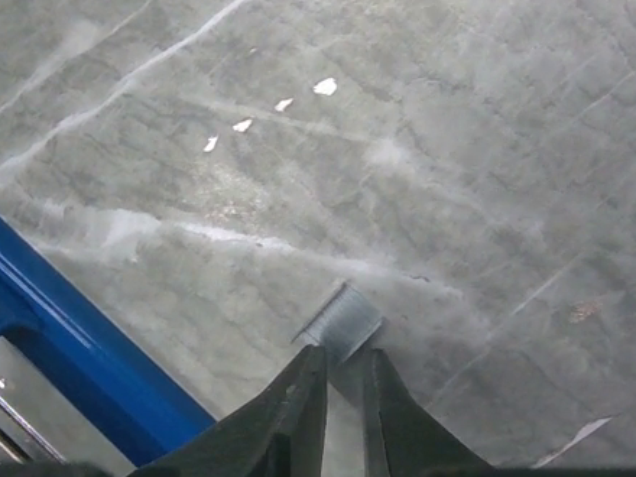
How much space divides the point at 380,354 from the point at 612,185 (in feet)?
0.199

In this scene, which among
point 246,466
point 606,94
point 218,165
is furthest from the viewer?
point 218,165

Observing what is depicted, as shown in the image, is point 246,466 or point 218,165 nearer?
point 246,466

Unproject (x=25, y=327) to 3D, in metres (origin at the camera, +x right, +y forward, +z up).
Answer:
(-0.069, 0.153, -0.021)

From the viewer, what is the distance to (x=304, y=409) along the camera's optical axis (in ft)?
0.324

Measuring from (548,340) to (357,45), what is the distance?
78 mm

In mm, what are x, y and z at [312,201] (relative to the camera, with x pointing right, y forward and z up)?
(-1, 144, 8)

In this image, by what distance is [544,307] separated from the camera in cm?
13.9

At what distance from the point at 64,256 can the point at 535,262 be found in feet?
0.375

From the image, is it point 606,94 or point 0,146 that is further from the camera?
point 0,146

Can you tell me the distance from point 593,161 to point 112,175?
0.109m

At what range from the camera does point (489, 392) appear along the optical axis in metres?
0.147

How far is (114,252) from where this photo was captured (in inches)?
6.22

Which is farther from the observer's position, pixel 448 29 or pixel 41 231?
pixel 41 231

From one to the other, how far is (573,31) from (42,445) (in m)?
0.144

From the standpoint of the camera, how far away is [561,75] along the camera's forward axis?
0.126 metres

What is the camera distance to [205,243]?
15.2 cm

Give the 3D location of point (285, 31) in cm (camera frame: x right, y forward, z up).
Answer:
(-0.7, 13.6, 4.3)

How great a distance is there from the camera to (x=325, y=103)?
138 mm

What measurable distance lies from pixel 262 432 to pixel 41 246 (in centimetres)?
9.9

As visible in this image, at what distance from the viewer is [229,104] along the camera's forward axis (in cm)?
14.2

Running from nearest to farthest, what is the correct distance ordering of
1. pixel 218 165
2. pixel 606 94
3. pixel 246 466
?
pixel 246 466 → pixel 606 94 → pixel 218 165

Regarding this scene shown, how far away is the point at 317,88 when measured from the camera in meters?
0.137
